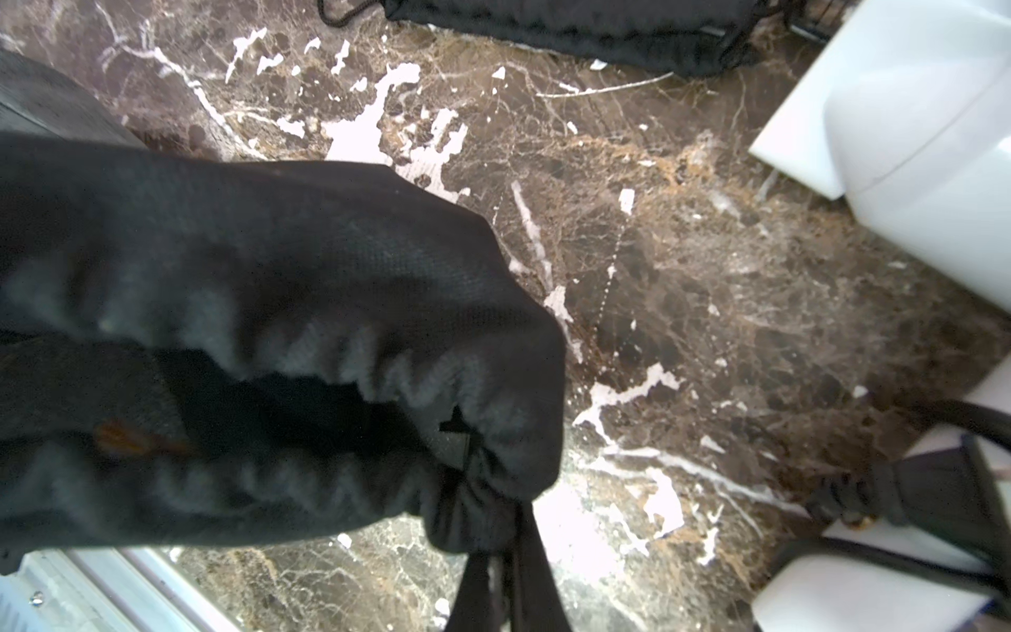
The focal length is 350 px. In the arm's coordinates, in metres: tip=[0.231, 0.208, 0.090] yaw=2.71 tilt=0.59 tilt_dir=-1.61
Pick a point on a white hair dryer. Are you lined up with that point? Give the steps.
White hair dryer: pixel (918, 137)
Going straight down, the gripper lands at: (545, 440)
Error right in the image ≈ 0.119 m
Error up in the image ≈ 0.102 m
Image right, in the arm's axes = (cos(yaw), sin(yaw)) = (cos(2.71), sin(2.71)) = (-0.908, 0.418)
Image up, in the arm's axes = (-sin(yaw), cos(yaw)) = (-0.418, -0.908)
Move = error right × image right + error up × image up = 0.119 × (-0.908, 0.418) + 0.102 × (-0.418, -0.908) = (-0.151, -0.043) m
Target = tip + move = (0.231, 0.208) + (-0.151, -0.043) = (0.080, 0.165) m
Length of the move = √((-0.151)² + (-0.043)²) = 0.157 m
Lined up (within 0.02 m)? 0.157 ≥ 0.02, so no
